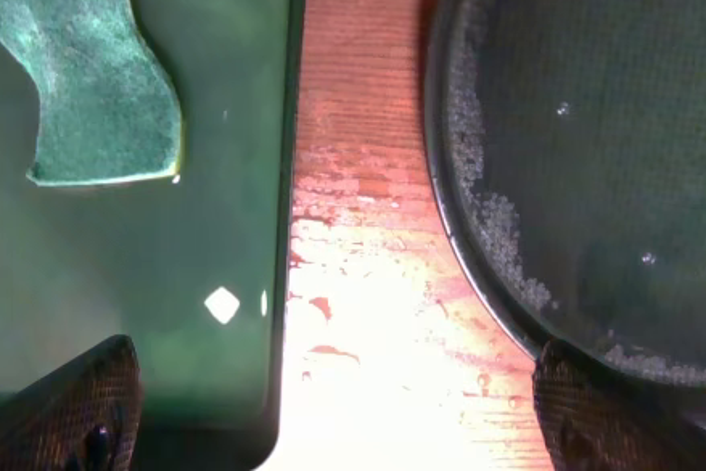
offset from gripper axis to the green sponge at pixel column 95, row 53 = 105 millimeters left and 23 millimeters up
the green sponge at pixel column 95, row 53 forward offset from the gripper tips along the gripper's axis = 156 millimeters
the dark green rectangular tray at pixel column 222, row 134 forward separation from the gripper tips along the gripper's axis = 170 millimeters
